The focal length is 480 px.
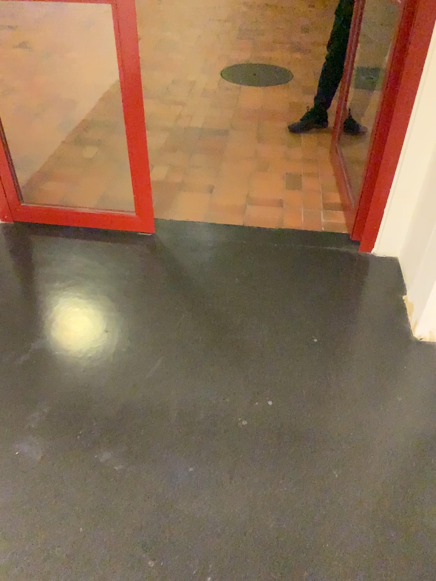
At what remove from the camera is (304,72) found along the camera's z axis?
475 cm

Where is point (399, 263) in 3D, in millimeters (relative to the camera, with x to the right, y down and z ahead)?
(847, -98, 2238)

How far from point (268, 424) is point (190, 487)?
33 cm

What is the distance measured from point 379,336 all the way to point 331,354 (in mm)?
226

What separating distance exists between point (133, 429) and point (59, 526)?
35cm

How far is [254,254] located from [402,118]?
0.86 metres

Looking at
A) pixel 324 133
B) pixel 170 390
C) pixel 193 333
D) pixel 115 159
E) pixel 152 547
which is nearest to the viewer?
pixel 152 547

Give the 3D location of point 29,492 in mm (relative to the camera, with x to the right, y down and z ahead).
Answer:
(-546, 607, 1406)

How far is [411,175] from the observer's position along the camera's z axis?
2.02 meters

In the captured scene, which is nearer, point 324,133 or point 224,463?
point 224,463

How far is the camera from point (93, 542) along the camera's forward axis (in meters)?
1.30

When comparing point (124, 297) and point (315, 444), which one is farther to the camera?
point (124, 297)

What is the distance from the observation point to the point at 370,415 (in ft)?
5.33

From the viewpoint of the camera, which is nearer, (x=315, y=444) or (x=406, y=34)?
(x=315, y=444)

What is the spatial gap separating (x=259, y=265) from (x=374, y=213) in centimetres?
57

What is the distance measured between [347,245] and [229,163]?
41.1 inches

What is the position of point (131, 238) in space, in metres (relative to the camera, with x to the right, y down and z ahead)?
(-0.43, -0.23, 2.42)

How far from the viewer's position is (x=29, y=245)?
2369 mm

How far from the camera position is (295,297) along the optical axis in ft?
6.84

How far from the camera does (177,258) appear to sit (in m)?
2.29

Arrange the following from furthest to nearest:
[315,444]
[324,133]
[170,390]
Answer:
[324,133]
[170,390]
[315,444]

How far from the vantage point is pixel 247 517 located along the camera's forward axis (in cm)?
135

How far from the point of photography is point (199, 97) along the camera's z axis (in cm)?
403
